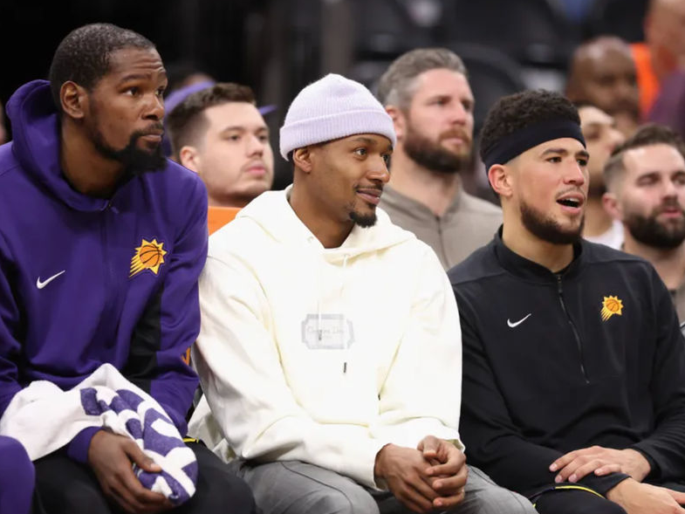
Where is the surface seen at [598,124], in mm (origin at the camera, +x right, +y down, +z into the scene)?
(1294, -671, 12837)

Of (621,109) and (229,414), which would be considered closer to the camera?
(229,414)

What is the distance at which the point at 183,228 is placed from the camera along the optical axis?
7.90 m

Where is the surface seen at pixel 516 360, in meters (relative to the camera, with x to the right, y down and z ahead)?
(0.58, 0.35, 8.51)

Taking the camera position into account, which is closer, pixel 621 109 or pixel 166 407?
pixel 166 407

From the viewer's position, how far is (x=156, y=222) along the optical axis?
7742mm

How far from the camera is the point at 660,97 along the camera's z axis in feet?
52.3

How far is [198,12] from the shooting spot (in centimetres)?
1838

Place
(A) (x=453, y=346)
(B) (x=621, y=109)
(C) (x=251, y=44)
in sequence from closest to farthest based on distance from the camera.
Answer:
(A) (x=453, y=346) < (B) (x=621, y=109) < (C) (x=251, y=44)

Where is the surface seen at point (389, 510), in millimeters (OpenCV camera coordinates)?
(146, 785, 7836)

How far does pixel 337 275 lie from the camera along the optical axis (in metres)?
8.17

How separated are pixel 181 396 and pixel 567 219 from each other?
1919 millimetres

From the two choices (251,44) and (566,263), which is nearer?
(566,263)

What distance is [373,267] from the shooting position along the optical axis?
8.30 meters

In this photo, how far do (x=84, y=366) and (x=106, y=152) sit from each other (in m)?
0.64

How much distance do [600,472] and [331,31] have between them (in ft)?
29.2

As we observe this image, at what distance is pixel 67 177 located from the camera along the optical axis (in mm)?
7558

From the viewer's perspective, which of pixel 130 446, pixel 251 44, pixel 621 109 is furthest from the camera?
pixel 251 44

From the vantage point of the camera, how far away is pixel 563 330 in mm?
8617

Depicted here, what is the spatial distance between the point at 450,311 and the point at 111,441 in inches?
70.6

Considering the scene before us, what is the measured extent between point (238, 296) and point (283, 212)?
57 centimetres

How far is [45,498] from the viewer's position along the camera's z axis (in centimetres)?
675

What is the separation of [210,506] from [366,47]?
10973mm
